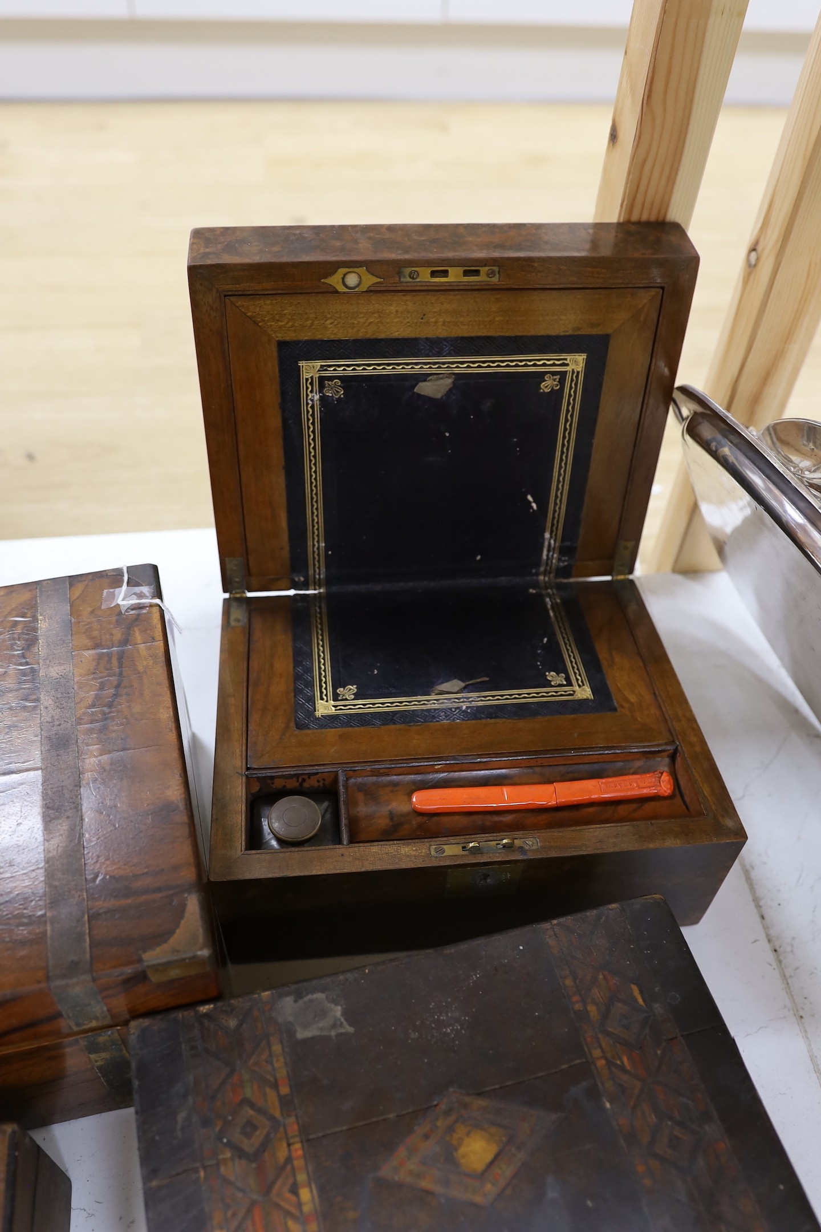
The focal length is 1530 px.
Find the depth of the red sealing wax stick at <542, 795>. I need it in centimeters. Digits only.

87.1

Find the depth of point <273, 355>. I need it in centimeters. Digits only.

87.9

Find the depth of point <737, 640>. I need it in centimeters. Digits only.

108.1

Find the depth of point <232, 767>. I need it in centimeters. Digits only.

86.2

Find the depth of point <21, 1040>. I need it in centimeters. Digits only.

74.4

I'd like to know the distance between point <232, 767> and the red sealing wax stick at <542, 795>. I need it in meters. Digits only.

0.176

